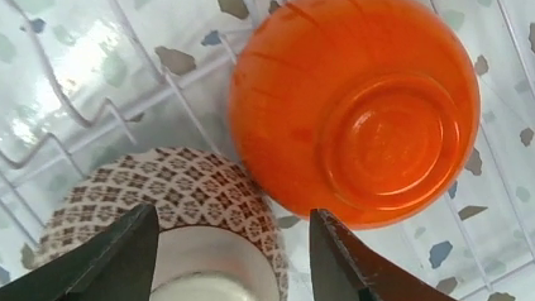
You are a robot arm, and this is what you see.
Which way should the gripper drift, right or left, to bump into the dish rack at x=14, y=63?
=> Left
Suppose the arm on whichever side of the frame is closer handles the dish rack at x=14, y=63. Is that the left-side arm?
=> Yes
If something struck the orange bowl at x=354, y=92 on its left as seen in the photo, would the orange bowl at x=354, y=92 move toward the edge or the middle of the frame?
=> The edge
